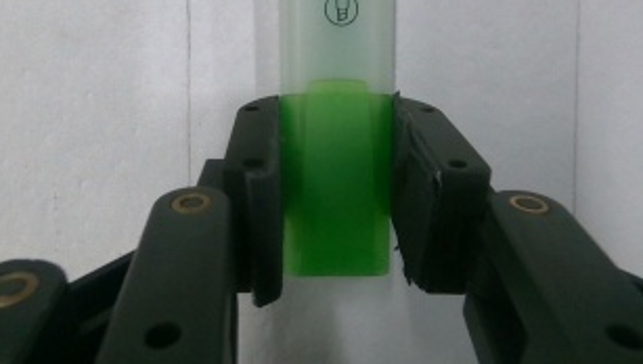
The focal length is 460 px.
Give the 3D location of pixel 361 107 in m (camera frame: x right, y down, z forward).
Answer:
(0.007, -0.014, 0.087)

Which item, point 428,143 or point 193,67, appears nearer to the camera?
point 428,143

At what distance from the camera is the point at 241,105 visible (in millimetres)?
105

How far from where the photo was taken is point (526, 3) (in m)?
0.11

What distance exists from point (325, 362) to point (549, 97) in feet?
0.27

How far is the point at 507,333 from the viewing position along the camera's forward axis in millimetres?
76

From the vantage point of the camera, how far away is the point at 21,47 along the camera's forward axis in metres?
0.10

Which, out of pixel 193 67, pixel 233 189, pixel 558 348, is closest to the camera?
pixel 558 348

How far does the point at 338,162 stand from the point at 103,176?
0.189ft

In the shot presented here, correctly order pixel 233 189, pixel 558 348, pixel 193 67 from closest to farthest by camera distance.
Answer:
pixel 558 348 → pixel 233 189 → pixel 193 67

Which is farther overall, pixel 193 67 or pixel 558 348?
pixel 193 67

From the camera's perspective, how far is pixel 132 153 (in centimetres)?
10.5

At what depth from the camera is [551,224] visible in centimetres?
7.5

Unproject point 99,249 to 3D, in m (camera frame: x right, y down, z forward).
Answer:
(-0.053, 0.016, 0.106)

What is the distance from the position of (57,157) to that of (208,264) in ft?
0.21

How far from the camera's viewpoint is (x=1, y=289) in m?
0.06

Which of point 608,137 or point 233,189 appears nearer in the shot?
point 233,189

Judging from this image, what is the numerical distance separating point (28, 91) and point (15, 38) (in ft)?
0.04

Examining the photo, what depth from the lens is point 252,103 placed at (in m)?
0.10

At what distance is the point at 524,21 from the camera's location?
0.11 metres

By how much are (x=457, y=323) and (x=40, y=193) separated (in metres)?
0.10

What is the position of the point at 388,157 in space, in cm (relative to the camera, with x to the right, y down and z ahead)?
(1.3, -0.5, 9.0)

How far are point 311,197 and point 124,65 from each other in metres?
0.06
